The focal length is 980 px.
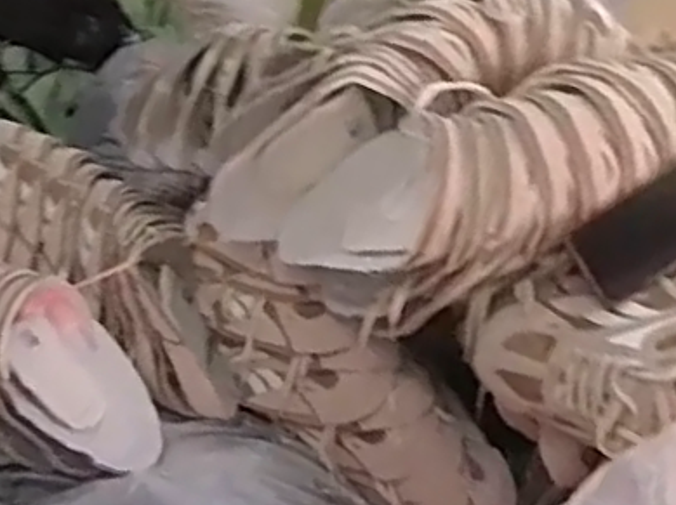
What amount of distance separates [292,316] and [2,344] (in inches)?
11.60

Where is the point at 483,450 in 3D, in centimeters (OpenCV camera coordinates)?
(15.5, 21.2, 105.9)

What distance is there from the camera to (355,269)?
944mm

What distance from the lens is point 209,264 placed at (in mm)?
1126

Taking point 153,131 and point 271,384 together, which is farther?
point 153,131

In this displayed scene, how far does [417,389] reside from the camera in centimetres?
102.7

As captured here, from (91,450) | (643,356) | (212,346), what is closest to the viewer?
(643,356)

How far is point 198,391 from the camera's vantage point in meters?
1.057

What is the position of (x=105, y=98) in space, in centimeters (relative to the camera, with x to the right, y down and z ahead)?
(-39.4, -26.1, 164.9)

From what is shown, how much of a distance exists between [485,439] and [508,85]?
1.227 feet

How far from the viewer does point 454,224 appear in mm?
866

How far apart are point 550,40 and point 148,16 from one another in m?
1.142

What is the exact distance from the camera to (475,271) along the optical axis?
89.2 centimetres

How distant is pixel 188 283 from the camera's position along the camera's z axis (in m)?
1.142

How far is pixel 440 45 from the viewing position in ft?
3.244

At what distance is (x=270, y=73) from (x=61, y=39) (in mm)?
1005

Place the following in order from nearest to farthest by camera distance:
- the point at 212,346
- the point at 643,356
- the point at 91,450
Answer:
the point at 643,356
the point at 91,450
the point at 212,346

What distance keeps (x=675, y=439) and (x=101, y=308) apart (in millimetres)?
709

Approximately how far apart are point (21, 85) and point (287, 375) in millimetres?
912

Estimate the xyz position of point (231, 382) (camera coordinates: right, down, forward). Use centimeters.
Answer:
(-11.7, 14.4, 107.6)

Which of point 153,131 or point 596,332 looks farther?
point 153,131

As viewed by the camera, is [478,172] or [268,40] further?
[268,40]

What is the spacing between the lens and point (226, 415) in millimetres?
1055
